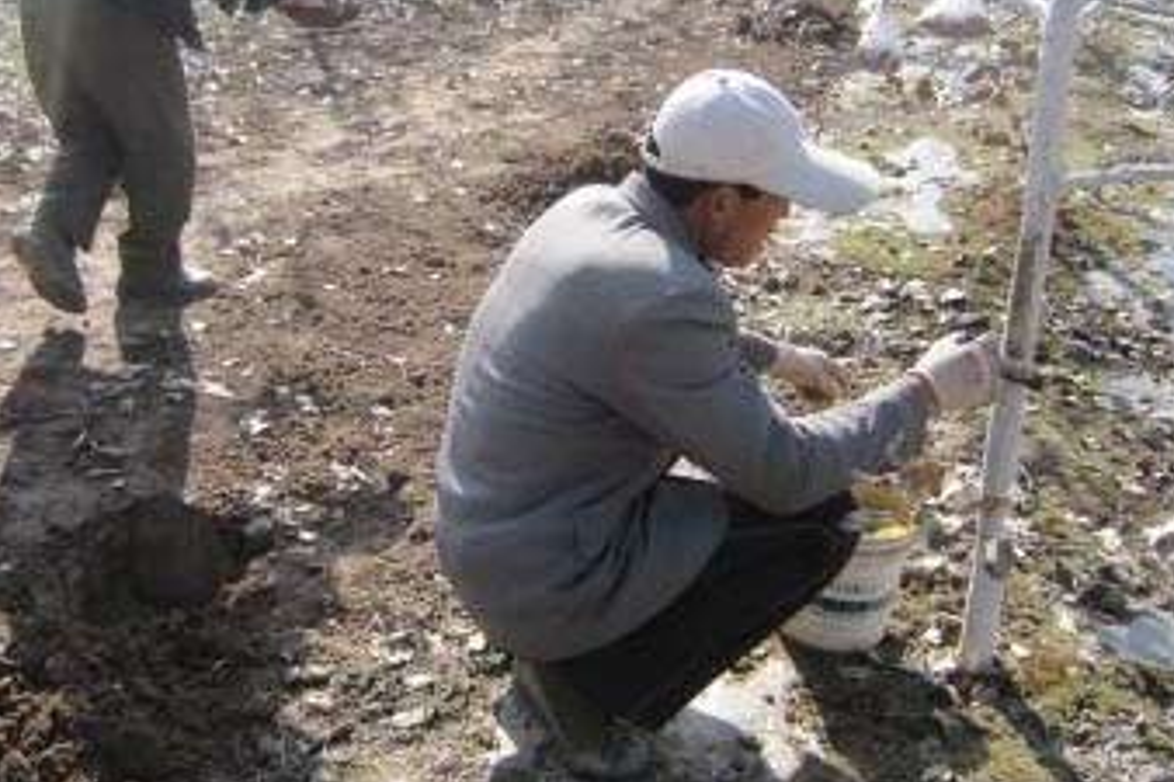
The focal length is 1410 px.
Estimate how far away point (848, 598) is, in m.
3.19
